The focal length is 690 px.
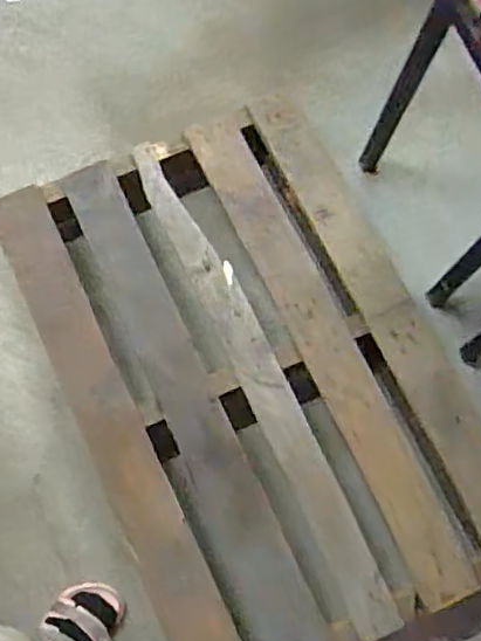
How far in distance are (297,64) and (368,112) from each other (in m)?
0.229

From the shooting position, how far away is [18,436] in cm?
135.2

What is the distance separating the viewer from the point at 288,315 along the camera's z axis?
135.2cm

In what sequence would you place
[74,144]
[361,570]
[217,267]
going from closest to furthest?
[361,570] < [217,267] < [74,144]

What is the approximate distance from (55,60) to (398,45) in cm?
76.4

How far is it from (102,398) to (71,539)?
0.957 ft

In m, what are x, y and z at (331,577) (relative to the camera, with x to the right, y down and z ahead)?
(0.158, 0.447, 1.182)

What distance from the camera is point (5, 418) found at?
1.340m

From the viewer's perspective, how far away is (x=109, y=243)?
4.485 ft

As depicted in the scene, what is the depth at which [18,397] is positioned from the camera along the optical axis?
4.557 ft

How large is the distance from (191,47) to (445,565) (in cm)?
124.4

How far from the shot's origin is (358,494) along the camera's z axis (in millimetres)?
1258

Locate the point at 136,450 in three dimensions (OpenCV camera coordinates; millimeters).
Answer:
(-193, 242, 1252)

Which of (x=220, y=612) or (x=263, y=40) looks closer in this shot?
(x=220, y=612)

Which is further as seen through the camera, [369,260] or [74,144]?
[74,144]

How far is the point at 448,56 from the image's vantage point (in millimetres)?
1491

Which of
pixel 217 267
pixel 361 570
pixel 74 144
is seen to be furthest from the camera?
pixel 74 144

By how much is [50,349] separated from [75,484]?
0.271 meters

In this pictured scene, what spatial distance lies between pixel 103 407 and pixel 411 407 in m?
0.553

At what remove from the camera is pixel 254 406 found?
1.251 m

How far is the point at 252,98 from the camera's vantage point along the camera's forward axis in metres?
1.585

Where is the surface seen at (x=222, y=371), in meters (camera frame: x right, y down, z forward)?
(-0.033, 0.095, 1.263)

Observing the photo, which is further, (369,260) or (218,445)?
(369,260)
